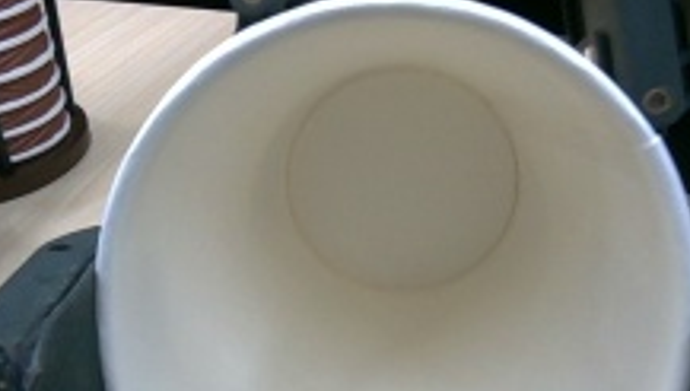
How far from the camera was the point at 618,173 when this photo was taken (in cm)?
8.4

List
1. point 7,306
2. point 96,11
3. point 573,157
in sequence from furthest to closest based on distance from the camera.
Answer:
point 96,11 → point 573,157 → point 7,306

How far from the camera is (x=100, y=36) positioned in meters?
0.50

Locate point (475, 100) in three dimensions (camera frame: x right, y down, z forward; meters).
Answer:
(0.025, -0.018, 0.135)

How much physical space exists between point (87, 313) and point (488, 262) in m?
0.10

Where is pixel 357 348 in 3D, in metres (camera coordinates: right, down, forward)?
(0.002, 0.030, 0.136)

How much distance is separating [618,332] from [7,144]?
1.021ft

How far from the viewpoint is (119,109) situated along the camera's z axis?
40.8cm

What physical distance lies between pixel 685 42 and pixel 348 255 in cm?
8.1

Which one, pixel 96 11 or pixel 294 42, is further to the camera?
pixel 96 11

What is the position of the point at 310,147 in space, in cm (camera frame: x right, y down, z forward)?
(-0.8, -1.0, 15.0)

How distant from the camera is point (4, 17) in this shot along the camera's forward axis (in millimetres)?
304

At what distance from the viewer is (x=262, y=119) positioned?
109 mm

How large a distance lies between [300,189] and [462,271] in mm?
42

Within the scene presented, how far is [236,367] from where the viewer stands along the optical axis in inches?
4.35

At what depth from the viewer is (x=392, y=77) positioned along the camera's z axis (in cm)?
13.5

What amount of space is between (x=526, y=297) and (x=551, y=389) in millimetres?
26

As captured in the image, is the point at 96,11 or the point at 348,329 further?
the point at 96,11

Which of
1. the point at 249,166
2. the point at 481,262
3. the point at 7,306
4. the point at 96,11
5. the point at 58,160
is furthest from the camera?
the point at 96,11

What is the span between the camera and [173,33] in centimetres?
50.1

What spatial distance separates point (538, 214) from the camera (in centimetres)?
12.9

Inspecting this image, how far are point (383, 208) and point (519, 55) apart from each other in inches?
3.15

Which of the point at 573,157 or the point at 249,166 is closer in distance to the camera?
the point at 573,157
